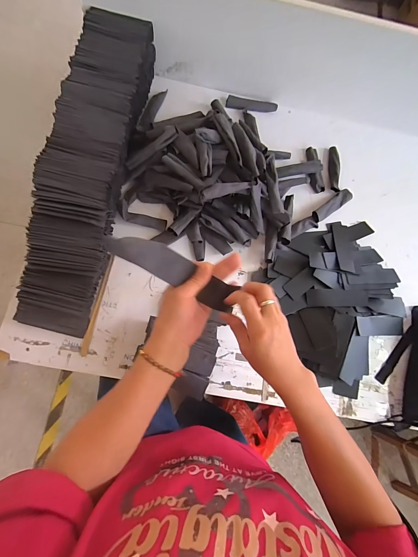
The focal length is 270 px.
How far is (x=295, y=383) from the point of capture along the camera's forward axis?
0.335 m

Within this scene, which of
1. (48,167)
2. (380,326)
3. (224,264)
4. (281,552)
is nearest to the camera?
(281,552)

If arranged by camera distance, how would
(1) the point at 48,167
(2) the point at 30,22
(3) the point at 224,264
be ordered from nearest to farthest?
(3) the point at 224,264
(1) the point at 48,167
(2) the point at 30,22

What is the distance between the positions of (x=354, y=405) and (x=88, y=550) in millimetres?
639

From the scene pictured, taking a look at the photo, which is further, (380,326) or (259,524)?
(380,326)

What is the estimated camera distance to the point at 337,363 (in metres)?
0.637

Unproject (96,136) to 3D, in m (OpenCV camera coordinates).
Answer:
(-0.252, -0.318, 0.598)

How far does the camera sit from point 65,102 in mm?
602

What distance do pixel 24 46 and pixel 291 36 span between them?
2.061m

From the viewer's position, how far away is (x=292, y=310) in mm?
685

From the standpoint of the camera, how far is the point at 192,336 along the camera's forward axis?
1.237 ft

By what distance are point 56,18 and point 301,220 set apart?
97.20 inches

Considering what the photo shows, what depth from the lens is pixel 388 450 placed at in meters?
1.444

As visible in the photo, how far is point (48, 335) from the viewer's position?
24.31 inches

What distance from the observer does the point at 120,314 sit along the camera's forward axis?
0.645 meters

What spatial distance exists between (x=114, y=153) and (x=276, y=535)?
0.688 m

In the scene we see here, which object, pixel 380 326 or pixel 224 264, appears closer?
pixel 224 264

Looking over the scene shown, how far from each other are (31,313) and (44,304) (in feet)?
0.122

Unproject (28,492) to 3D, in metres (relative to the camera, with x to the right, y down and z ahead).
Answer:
(-0.174, 0.206, 0.257)

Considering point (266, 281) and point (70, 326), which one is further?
point (266, 281)

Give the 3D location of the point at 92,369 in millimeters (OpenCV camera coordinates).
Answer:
(-266, 208, 607)

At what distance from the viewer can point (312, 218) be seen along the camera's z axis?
73.7 centimetres
